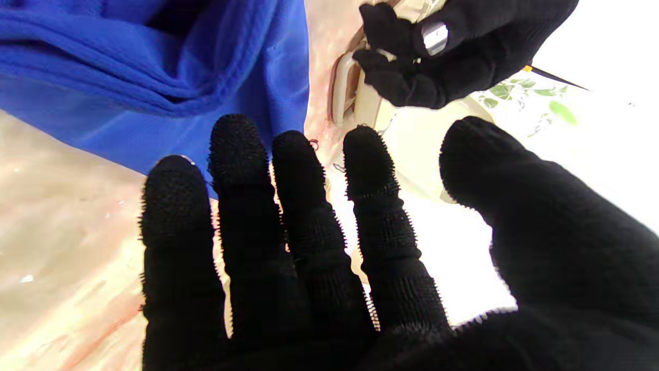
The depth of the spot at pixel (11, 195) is 145 millimeters.
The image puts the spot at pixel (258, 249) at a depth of 87 millimeters.
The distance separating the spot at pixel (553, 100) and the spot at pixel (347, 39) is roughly 882 millimeters.
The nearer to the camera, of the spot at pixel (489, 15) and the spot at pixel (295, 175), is the spot at pixel (295, 175).
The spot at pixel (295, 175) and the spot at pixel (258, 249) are 30 millimeters apart.
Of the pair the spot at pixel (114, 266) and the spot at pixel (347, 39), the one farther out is the spot at pixel (347, 39).
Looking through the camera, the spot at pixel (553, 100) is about 918 millimeters away.
